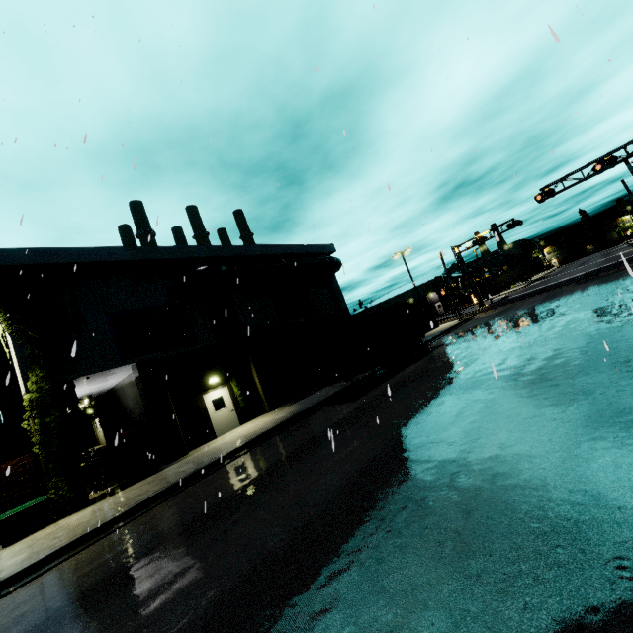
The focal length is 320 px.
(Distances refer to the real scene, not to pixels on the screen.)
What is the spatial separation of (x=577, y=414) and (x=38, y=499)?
668 inches

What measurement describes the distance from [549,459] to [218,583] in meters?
5.34

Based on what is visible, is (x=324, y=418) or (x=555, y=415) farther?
(x=324, y=418)

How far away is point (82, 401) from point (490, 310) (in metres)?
38.3

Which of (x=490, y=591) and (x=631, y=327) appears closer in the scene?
(x=490, y=591)

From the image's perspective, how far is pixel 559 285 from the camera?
1228 inches

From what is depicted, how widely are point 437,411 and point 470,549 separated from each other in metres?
5.30

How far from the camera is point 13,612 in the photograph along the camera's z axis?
6.37 metres

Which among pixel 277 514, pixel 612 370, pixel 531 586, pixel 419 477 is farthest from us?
pixel 612 370

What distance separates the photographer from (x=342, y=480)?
671 cm

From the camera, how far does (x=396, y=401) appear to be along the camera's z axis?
1157 centimetres

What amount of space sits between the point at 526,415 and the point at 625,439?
193 cm

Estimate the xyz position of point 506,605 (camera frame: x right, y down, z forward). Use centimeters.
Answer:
(172, 262, 287)

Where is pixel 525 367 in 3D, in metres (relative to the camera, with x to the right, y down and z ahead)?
(6.42, 1.56, 9.71)

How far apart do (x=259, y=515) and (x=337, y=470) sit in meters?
1.93

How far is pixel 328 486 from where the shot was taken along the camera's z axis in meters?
6.68

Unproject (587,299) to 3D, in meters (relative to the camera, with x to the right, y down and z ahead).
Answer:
(15.44, -0.98, 18.00)

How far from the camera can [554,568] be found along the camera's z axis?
3047 millimetres

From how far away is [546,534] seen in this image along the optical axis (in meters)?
3.46

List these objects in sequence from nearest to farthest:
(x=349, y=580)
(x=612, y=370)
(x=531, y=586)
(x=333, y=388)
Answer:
(x=531, y=586) → (x=349, y=580) → (x=612, y=370) → (x=333, y=388)

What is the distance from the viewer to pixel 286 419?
47.3ft

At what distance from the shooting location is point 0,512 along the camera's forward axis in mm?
11812

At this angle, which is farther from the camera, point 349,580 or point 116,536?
point 116,536
